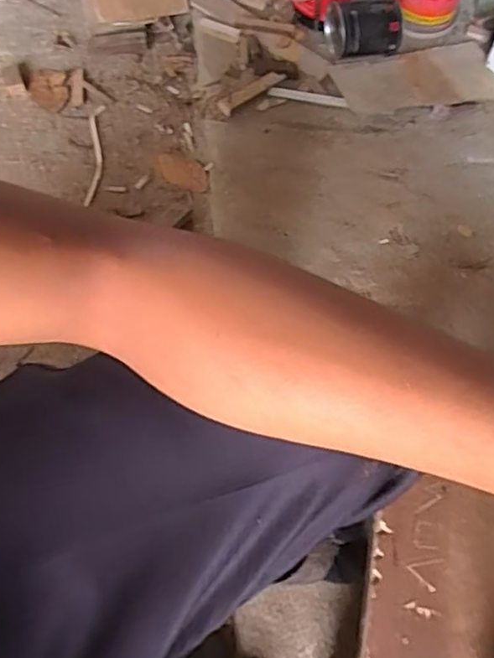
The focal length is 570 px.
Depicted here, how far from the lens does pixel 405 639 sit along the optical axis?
0.491 metres

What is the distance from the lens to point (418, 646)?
0.488 meters

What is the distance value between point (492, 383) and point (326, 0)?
1022 mm

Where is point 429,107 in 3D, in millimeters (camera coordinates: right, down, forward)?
(342, -415, 973)

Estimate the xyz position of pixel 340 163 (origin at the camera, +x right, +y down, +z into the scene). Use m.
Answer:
(0.163, -0.288, 0.929)

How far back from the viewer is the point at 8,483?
352mm

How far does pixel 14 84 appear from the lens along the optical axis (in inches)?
40.59

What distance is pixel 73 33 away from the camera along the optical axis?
3.556ft

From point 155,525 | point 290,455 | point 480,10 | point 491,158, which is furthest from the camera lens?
point 480,10

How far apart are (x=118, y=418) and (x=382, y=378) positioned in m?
0.159

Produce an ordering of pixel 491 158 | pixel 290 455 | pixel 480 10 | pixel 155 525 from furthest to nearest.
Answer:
1. pixel 480 10
2. pixel 491 158
3. pixel 155 525
4. pixel 290 455

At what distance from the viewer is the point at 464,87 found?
0.979 m

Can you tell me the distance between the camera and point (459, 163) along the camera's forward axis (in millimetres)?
933

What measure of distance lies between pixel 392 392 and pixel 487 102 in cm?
97.2

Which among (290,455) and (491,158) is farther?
(491,158)

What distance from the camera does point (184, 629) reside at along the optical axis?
0.354 m

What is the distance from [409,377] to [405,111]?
890mm

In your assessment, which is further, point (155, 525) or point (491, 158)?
point (491, 158)

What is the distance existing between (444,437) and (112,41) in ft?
3.603

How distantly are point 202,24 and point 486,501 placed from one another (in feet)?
3.213

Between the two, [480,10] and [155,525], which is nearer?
[155,525]

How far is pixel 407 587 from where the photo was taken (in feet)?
1.652

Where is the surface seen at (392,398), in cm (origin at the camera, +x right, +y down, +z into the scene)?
(5.6, 2.4, 22.0)
